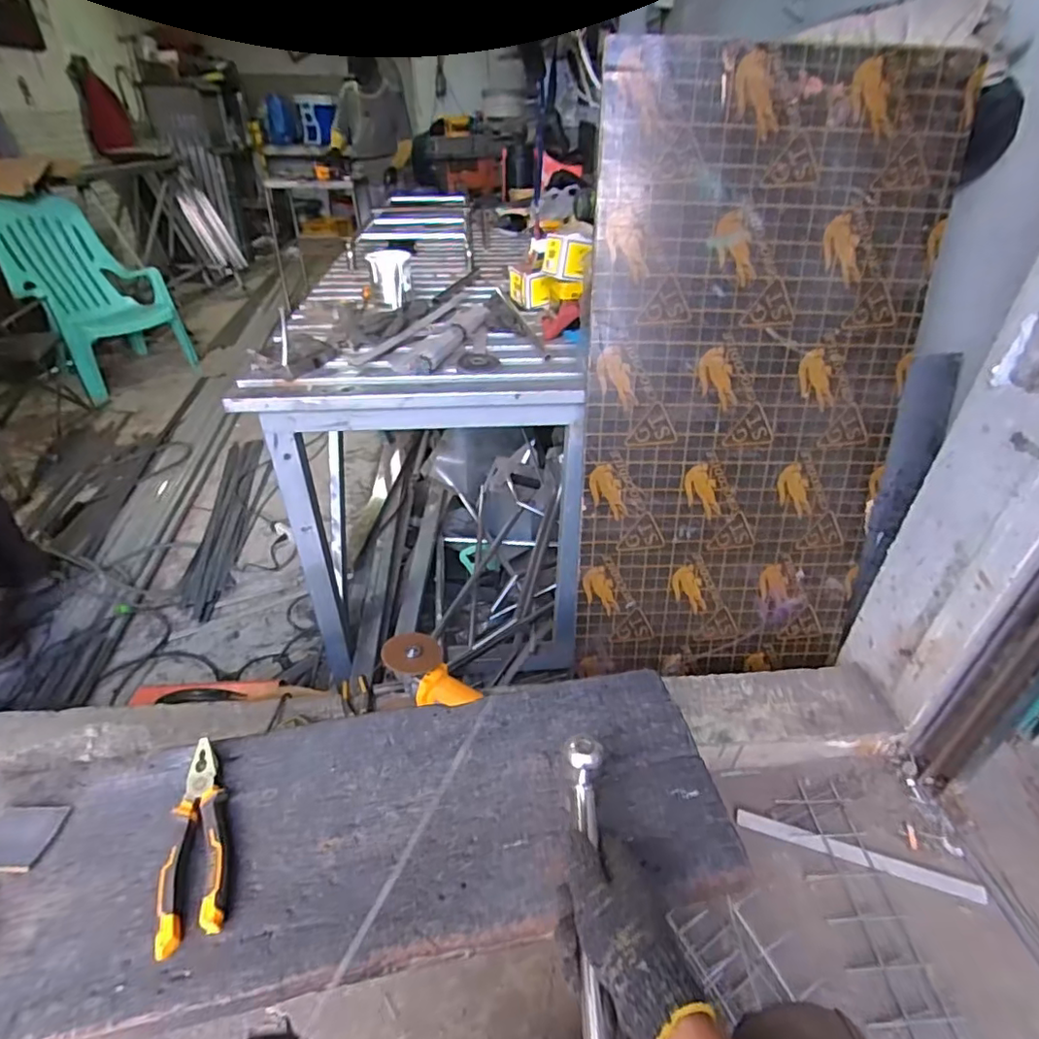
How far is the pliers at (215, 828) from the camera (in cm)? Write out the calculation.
Edges: (196, 744), (181, 942)
Actual span across the line of sight ≈ 19.4 cm
Apparent span = sqrt((196 - 181)^2 + (942 - 744)^2) = 199 px
Focal length ≈ 570 px
Distance = focal length * actual span / apparent span = 570 * 19.4 / 199 = 55.6 cm
